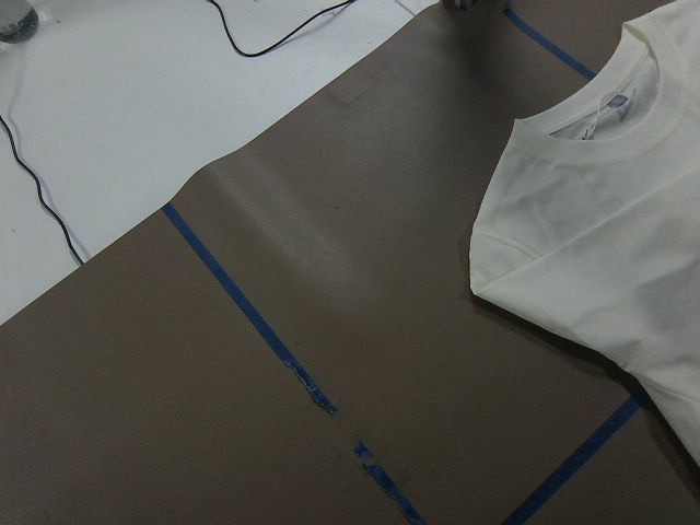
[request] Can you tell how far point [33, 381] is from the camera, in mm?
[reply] Roughly 439 mm.
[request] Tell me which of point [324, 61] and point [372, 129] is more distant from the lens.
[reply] I'd go with point [324, 61].
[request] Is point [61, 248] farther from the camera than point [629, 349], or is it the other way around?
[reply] It would be point [61, 248].
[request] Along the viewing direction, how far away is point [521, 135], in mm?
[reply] Close to 478 mm.
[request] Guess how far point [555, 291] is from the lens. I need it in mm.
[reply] That's 419 mm.
